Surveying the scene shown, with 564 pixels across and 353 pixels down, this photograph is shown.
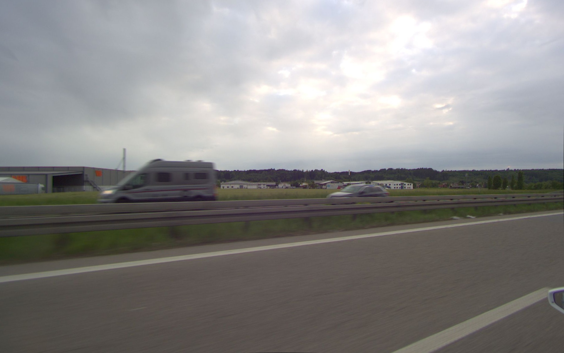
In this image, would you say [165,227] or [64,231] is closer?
[64,231]

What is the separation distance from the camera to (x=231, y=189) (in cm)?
1728

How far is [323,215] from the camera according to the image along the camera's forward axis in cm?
883

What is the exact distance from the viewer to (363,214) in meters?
9.92

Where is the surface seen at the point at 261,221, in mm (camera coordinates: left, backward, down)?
(636, -8286, 1170)

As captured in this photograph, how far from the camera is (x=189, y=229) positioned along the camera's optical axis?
753 centimetres

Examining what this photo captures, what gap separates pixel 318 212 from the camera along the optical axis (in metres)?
8.73

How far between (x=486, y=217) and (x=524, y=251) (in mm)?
6751

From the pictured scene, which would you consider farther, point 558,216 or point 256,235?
point 558,216

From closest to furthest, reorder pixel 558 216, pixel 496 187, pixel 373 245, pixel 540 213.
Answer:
pixel 373 245
pixel 558 216
pixel 540 213
pixel 496 187

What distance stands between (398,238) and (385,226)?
1853mm

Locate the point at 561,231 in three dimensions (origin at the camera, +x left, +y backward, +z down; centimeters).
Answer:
(-843, -880, 155)

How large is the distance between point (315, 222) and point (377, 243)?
8.02 ft

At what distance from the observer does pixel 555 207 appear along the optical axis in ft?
56.6

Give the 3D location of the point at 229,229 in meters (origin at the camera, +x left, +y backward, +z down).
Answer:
(1.44, -7.66, 1.29)

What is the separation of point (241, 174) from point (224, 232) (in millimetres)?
10599

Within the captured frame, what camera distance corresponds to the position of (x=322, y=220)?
9.06 meters

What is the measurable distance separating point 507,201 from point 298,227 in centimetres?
1298

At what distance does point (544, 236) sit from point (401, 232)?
3.91 metres

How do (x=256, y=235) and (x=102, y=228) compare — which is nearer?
(x=102, y=228)

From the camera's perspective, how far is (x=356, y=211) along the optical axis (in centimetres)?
955

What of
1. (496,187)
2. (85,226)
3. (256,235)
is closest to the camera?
(85,226)

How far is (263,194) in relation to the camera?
28.5m
